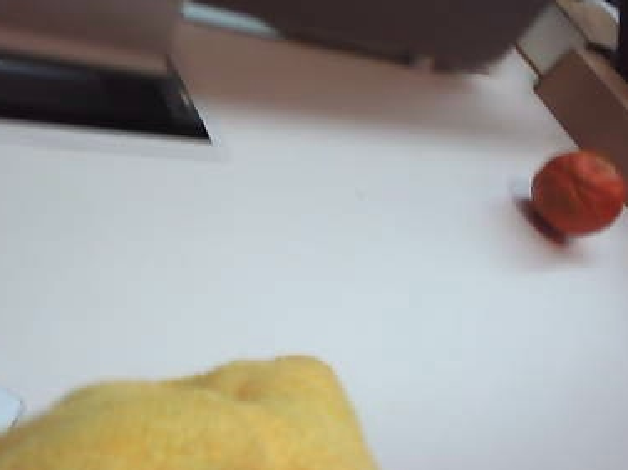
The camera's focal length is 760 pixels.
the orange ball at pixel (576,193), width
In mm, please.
Roughly 73 mm.
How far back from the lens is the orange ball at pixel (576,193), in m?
It's 0.68 m away.
